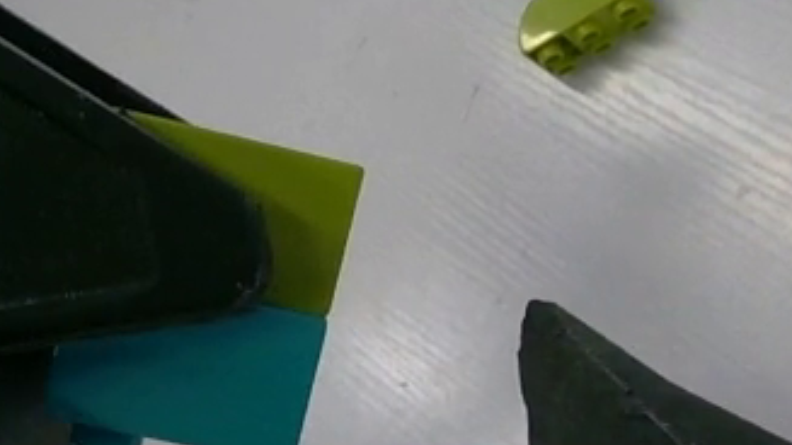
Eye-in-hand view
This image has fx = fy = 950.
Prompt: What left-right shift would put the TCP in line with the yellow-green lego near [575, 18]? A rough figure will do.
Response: 4 in to the right

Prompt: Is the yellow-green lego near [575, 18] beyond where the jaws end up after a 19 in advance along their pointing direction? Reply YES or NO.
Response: NO

